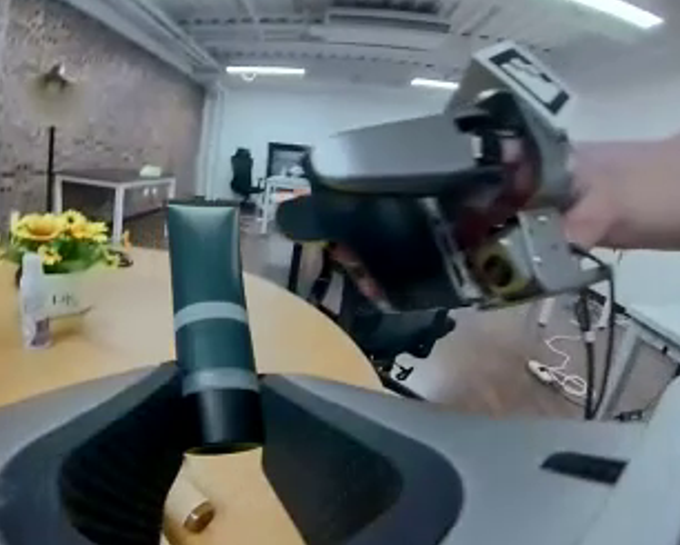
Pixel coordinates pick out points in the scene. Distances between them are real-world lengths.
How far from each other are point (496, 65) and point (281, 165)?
5557mm

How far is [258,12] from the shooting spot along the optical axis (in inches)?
136.47

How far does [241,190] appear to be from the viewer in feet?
17.338

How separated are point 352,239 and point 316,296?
52.30 inches

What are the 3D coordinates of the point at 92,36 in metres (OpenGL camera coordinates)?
(-2.375, 2.397, -2.193)

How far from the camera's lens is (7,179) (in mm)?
1679

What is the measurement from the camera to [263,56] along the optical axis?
4.661 metres

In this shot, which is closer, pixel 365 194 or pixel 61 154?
pixel 365 194

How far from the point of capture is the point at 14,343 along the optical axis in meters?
0.340

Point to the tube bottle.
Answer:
(210, 308)

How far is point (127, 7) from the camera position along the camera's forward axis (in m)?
2.262

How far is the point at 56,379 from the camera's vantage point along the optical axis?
1.079 ft

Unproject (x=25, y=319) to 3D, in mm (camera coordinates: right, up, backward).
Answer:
(-416, -90, -331)

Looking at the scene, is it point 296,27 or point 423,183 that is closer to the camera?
point 423,183

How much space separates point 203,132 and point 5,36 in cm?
429.9

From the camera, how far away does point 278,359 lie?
1.782ft

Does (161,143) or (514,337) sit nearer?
(514,337)

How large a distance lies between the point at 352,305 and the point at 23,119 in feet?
9.379
